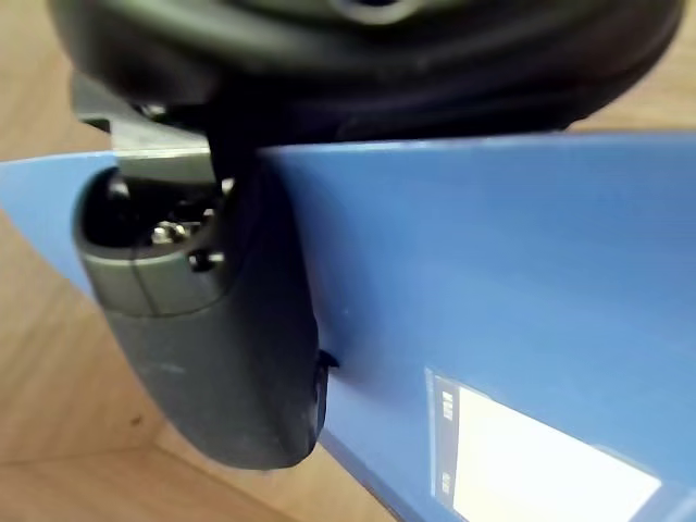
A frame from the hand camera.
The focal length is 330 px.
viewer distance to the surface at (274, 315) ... 0.067 m
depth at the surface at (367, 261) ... 0.067 m
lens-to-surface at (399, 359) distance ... 0.079 m
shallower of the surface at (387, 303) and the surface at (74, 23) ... the surface at (74, 23)
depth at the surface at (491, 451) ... 0.083 m
